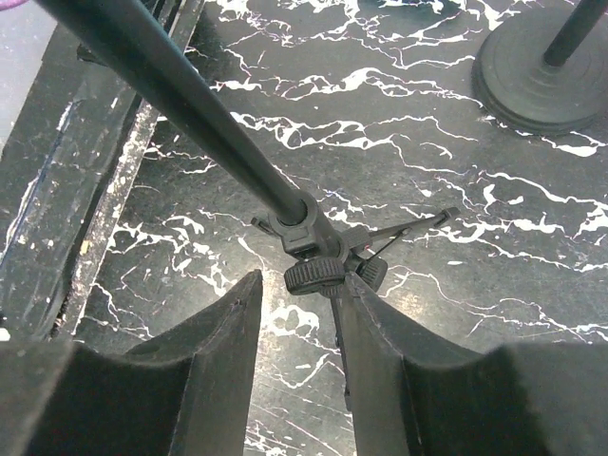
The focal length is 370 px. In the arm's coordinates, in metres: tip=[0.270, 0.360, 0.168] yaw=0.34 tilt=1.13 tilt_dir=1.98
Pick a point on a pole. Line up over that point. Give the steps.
Pole: pixel (579, 16)
Where the gripper would land: (300, 281)
Gap right in the image: about 0.177 m
Gap up in the image: about 0.185 m
Image right, in the arm's axes = (cos(yaw), sin(yaw)) = (cos(0.34), sin(0.34)) = (0.943, 0.333)
Image up, in the arm's axes = (-sin(yaw), cos(yaw)) = (-0.333, 0.943)
Move = gap right * image right + gap up * image up = 0.177 * (0.943, 0.333) + 0.185 * (-0.333, 0.943) = (0.105, 0.233) m
Target = tip + move = (0.270, 0.360) + (0.105, 0.233) = (0.375, 0.593) m
Distance to move = sqrt(0.105^2 + 0.233^2) = 0.256 m
Lined up already (within 0.02 m)? 0.256 >= 0.02, so no
